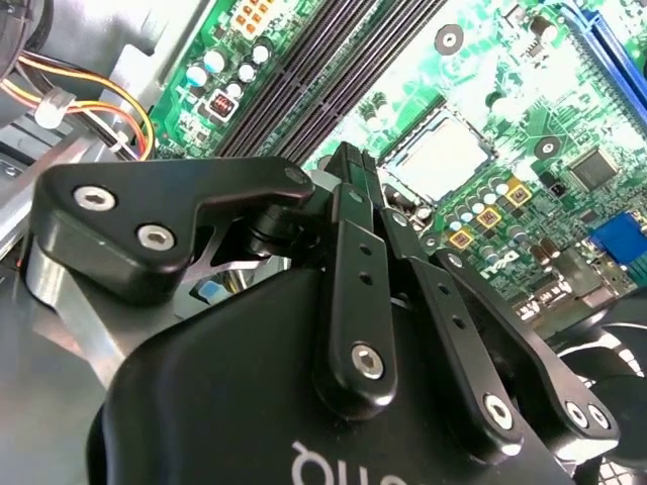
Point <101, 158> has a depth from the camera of 7 inches.
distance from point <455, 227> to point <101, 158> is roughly 7 inches
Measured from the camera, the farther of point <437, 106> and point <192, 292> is point <192, 292>.
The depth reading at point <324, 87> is 7 inches.
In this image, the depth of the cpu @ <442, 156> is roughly 7 inches.
